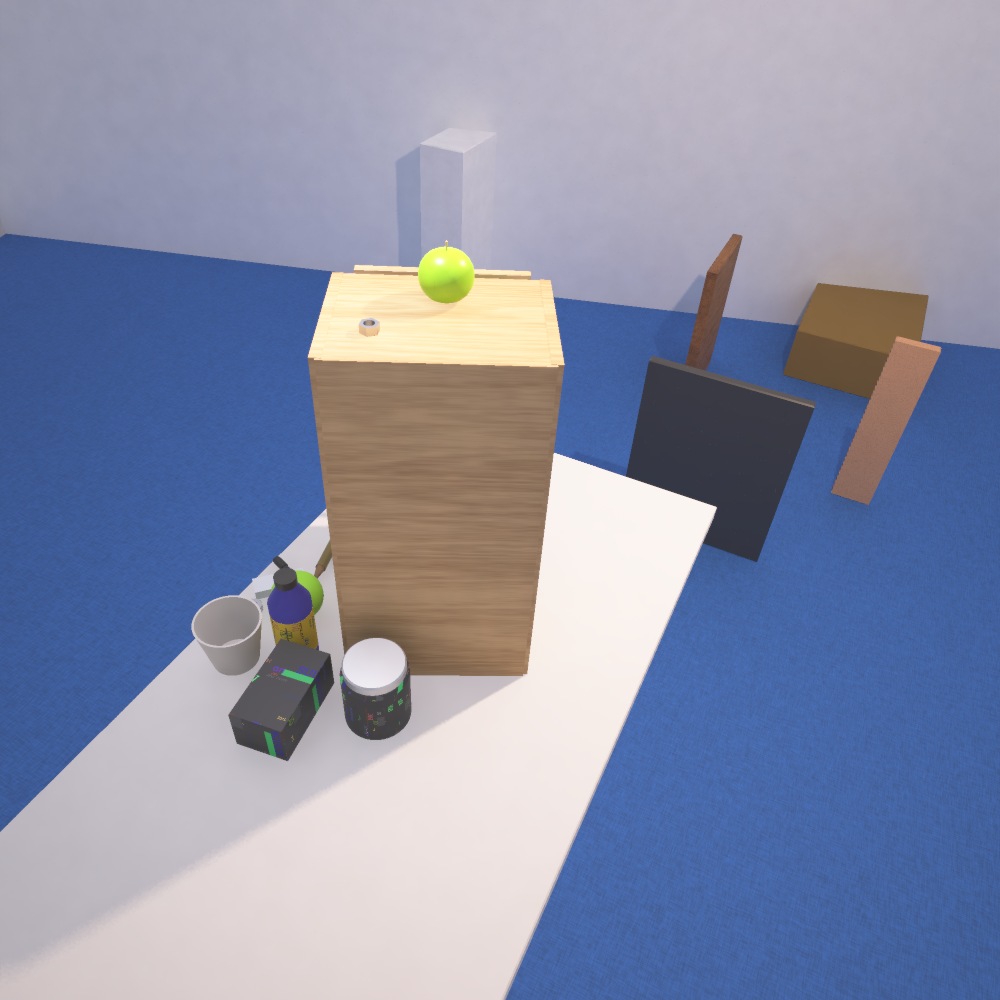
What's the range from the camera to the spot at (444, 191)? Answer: It's about 336 cm away.
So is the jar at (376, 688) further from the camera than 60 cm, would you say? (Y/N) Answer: Y
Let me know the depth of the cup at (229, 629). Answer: Depth: 114 cm.
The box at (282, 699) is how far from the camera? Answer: 101 cm.
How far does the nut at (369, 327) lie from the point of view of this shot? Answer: The camera is 82 cm from the nut at (369, 327).
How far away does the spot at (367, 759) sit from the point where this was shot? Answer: 103 cm.
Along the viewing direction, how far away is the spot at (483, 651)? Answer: It's about 110 cm away.
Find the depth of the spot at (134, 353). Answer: Its depth is about 332 cm.
